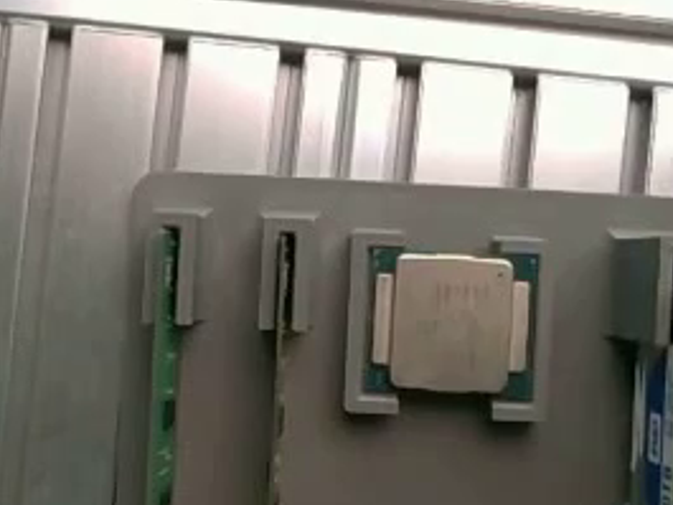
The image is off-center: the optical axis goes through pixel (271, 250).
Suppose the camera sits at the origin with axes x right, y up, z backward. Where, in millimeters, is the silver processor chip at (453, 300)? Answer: 57, -16, -318
